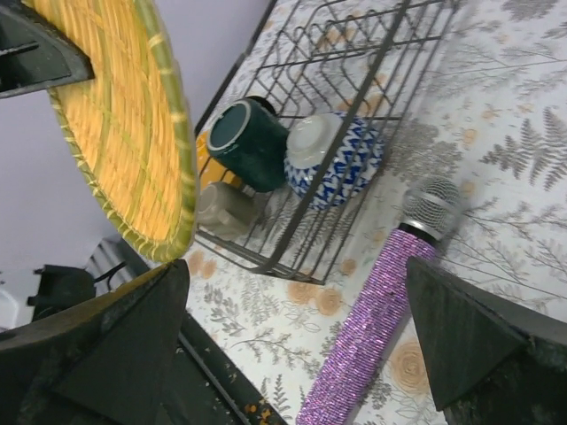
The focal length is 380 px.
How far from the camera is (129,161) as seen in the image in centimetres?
22.6

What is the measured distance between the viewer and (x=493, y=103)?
362mm

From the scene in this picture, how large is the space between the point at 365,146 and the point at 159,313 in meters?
0.303

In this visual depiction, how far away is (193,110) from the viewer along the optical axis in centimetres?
87.1

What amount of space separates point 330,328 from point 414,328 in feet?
0.279

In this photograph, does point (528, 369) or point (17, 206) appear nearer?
point (528, 369)

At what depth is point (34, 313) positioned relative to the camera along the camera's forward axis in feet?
1.549

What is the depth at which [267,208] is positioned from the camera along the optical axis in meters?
0.516

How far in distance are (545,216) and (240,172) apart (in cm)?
31.2

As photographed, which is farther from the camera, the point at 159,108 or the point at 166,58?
the point at 159,108

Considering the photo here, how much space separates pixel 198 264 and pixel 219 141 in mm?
201

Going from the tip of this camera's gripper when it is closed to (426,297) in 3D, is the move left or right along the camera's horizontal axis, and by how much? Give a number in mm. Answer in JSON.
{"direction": "right", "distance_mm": 41}

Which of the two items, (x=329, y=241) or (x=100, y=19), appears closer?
(x=100, y=19)

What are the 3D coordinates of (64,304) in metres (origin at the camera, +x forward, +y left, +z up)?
(0.488, 0.275, -0.115)

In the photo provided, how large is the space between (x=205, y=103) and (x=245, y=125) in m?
0.503

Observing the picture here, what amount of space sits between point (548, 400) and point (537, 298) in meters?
0.250

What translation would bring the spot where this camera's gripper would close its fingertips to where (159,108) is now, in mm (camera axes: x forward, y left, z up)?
(7, 55, 62)

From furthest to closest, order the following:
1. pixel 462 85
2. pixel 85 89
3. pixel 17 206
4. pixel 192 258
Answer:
pixel 17 206 > pixel 192 258 > pixel 462 85 > pixel 85 89

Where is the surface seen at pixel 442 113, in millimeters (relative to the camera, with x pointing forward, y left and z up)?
(396, -167, 104)

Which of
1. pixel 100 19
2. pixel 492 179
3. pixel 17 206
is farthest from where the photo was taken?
pixel 17 206

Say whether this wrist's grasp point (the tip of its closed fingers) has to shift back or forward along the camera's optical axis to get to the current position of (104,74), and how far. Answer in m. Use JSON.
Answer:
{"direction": "forward", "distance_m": 0.062}

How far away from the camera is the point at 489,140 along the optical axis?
0.347 m

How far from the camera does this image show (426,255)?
30.6cm

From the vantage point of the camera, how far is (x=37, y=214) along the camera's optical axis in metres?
0.752

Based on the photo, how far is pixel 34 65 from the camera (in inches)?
9.18

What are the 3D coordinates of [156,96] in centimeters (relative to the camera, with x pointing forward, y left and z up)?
(15.2, 5.0, 4.5)

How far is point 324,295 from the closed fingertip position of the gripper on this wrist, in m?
0.253
